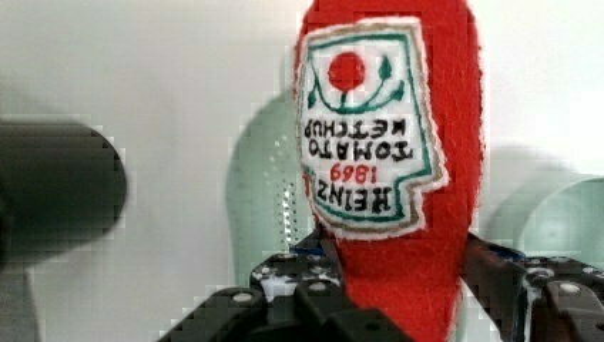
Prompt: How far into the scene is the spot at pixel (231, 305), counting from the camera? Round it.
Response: Approx. 0.10 metres.

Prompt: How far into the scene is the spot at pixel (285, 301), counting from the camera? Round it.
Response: Approx. 0.11 metres.

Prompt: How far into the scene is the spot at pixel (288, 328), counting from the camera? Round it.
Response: Approx. 0.10 metres.

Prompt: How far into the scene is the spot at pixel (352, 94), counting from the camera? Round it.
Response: Approx. 0.13 metres.

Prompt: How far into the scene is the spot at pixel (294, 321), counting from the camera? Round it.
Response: Approx. 0.10 metres.

